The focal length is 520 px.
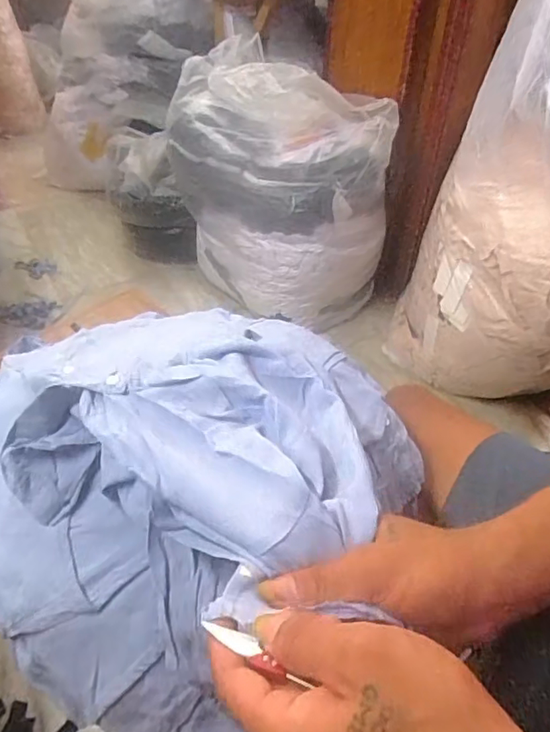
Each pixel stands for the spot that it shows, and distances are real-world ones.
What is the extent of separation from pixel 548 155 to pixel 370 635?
3.002ft

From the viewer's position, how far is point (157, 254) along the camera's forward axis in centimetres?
168.8

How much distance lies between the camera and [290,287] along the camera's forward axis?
133.0 centimetres

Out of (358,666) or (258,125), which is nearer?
(358,666)

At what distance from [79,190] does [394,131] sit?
132.9 cm

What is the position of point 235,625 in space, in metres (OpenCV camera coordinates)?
(-0.020, 0.136, 0.292)

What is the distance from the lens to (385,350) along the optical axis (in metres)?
1.382

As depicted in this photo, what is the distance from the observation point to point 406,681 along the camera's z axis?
0.224 m

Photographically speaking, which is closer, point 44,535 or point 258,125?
point 44,535

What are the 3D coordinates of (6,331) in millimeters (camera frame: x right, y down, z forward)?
(-721, -101, 1423)

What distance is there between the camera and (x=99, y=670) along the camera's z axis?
0.419 m

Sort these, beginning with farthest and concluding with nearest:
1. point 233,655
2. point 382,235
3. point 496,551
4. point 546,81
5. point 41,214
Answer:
point 41,214, point 382,235, point 546,81, point 496,551, point 233,655

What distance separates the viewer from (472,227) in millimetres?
1089

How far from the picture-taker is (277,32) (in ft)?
4.976

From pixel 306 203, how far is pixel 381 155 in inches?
8.11

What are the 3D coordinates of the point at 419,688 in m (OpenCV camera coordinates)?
(0.059, 0.129, 0.222)

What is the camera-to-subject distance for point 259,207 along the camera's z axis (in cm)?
121.3

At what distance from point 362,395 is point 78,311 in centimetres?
120.0

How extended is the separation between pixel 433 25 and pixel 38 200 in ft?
4.814

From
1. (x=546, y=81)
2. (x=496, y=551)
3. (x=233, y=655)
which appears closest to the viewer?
(x=233, y=655)

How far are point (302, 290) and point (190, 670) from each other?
105.2 cm

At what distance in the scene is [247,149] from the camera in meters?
1.204
